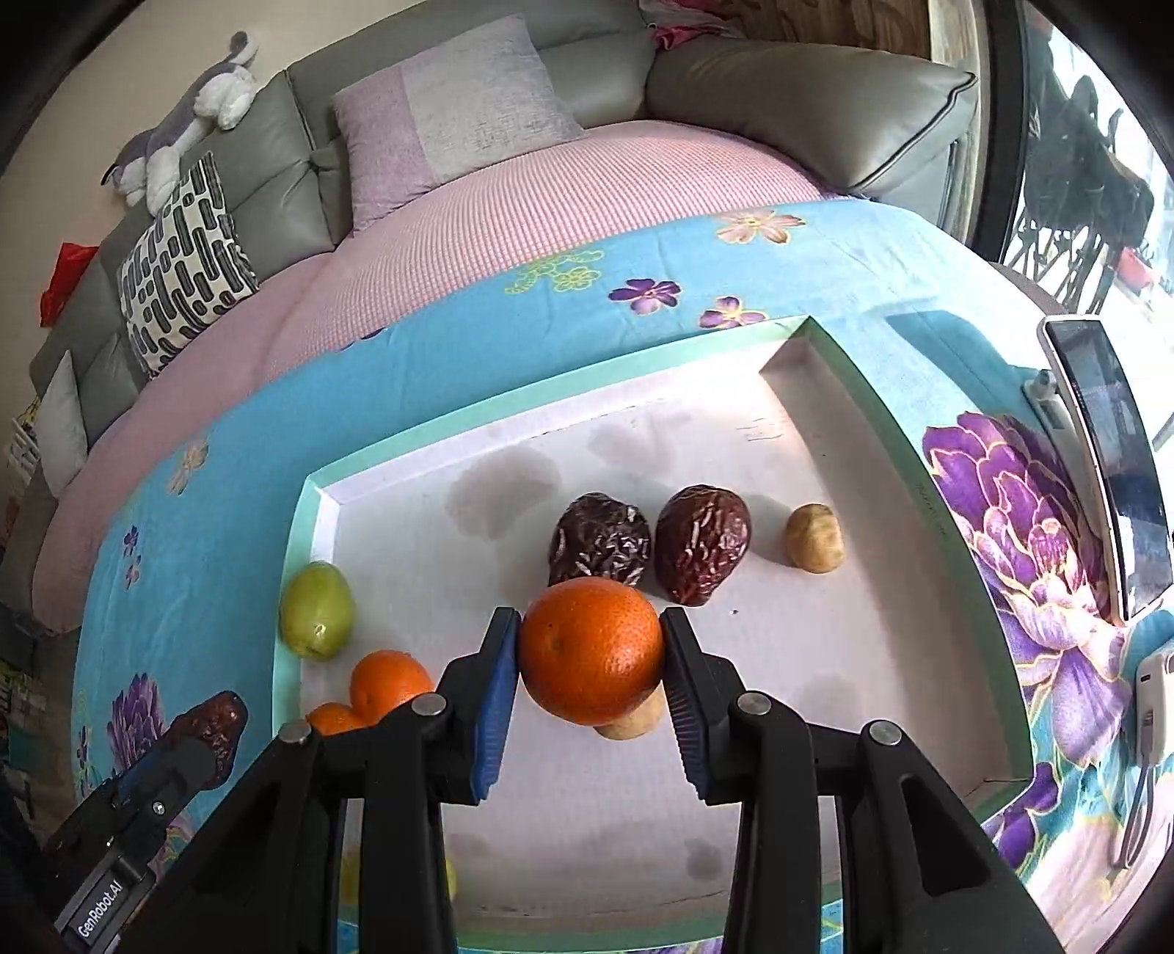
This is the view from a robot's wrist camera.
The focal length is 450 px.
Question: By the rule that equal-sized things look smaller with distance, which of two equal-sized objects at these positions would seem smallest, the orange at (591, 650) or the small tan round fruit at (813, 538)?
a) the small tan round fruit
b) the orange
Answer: a

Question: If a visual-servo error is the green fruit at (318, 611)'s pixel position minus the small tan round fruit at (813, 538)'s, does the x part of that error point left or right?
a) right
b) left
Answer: b

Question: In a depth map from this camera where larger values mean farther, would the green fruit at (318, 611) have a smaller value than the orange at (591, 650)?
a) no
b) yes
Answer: a

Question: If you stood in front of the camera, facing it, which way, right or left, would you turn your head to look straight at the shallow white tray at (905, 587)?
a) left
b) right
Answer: a

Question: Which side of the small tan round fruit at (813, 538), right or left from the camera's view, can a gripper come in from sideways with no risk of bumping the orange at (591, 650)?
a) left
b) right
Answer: b

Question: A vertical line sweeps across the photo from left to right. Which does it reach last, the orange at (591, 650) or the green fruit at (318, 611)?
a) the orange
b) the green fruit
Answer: a

